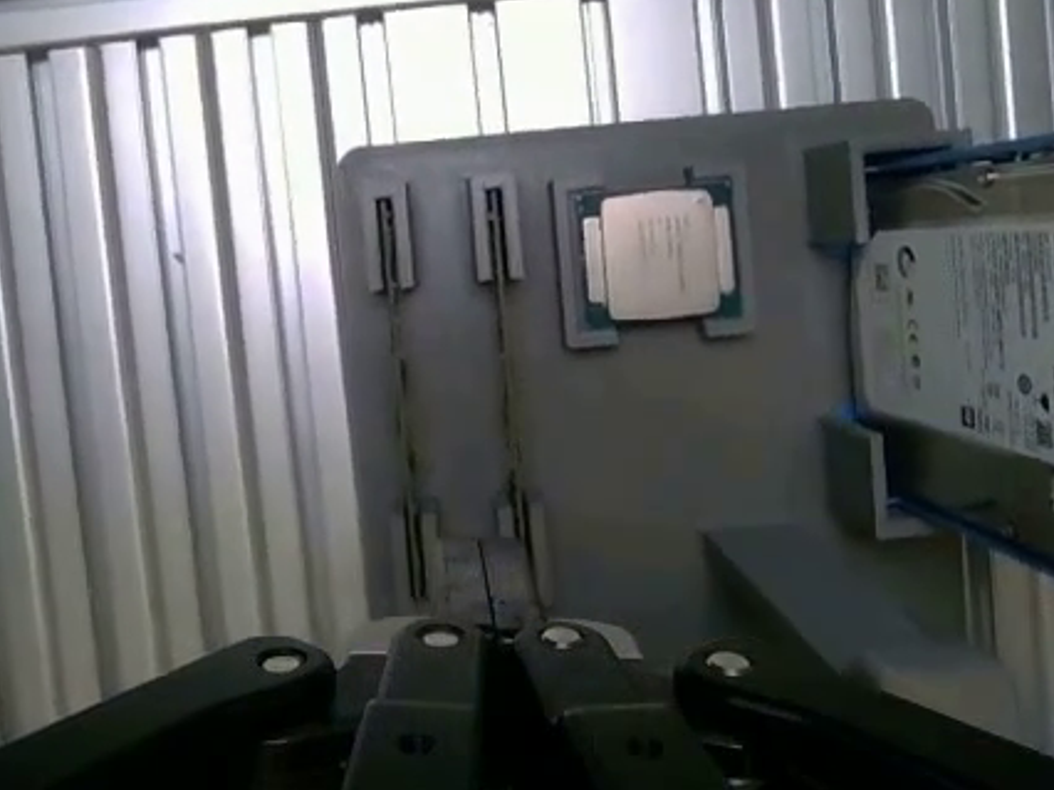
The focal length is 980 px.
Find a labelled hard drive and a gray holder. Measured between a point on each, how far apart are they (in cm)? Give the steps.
Labelled hard drive: pixel (1025, 357), depth ~ 24.0 cm
Gray holder: pixel (654, 456), depth ~ 34.1 cm
Offset across the image ~ 7.9 cm
Depth offset = 34.1 - 24.0 = 10.1 cm
Total distance = sqrt(offset across the image**2 + depth offset**2) = sqrt(7.9**2 + 10.1**2) = 12.8 cm
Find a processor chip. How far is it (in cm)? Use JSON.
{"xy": [654, 251], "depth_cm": 32.5}
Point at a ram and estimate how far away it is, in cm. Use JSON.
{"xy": [508, 404], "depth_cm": 33.8}
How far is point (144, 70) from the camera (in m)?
0.351
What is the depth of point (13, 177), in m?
0.352
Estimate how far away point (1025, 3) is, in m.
0.341
